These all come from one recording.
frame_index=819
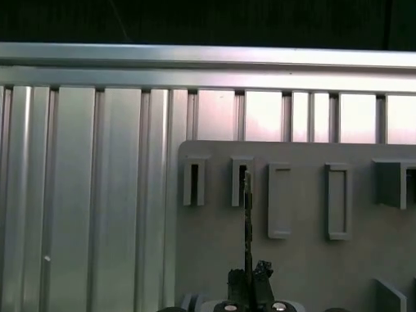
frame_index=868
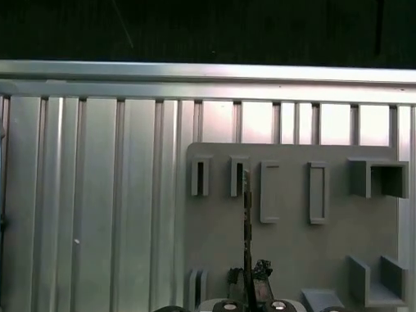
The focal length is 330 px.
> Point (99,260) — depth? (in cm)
33.2 cm.
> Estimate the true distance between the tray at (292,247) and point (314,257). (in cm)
2.3 cm.
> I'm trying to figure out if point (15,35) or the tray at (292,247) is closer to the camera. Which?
The tray at (292,247).
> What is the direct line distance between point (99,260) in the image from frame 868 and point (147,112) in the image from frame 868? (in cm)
15.6 cm.
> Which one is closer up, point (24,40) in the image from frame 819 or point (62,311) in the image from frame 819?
Point (62,311) in the image from frame 819.
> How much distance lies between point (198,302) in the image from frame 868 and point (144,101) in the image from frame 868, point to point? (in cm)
20.0 cm.
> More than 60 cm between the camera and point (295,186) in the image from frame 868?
No.
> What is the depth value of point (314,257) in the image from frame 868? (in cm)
31.2 cm.
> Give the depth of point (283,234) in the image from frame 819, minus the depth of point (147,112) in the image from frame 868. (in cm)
-8.3 cm.
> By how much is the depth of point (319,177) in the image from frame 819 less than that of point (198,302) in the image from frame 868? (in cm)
4.7 cm.
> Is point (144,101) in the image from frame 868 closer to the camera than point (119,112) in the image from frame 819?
No.
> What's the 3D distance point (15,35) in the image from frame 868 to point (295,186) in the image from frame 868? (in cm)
121.1 cm.
